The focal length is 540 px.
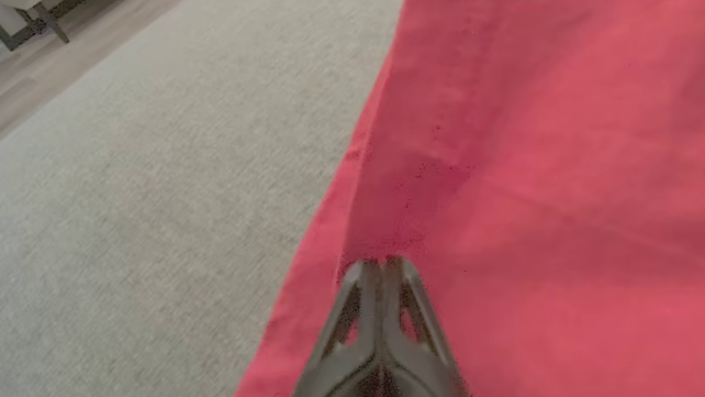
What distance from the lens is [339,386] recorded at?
72 millimetres

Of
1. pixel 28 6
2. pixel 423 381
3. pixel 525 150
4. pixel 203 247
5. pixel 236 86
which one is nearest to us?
pixel 423 381

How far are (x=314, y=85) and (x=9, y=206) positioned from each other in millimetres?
192

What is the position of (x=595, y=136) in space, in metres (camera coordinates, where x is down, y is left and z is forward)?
(-0.011, -0.044, 0.096)

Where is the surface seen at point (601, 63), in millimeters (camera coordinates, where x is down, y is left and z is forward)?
(-25, -46, 99)

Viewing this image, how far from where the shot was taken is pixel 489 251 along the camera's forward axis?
101 mm

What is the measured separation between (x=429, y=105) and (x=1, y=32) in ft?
7.198

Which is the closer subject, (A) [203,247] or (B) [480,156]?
(B) [480,156]

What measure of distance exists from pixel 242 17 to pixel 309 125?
0.162 m

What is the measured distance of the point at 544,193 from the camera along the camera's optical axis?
0.098 meters

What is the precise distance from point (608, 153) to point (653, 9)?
0.027m

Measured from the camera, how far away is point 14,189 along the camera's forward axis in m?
0.318

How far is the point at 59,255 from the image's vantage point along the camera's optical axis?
243 millimetres

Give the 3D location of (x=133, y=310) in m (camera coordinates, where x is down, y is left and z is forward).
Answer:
(0.040, 0.078, 0.195)

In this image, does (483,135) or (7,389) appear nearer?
(483,135)

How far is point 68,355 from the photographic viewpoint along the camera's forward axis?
19.7cm

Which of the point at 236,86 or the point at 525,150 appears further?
the point at 236,86

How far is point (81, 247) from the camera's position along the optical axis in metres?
0.239

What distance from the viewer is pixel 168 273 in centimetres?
19.8

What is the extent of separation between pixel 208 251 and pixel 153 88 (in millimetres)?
165

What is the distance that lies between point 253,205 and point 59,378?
0.302 feet

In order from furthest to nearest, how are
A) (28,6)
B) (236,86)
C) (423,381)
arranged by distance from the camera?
(28,6) → (236,86) → (423,381)

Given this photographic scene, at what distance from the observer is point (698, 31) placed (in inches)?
3.64
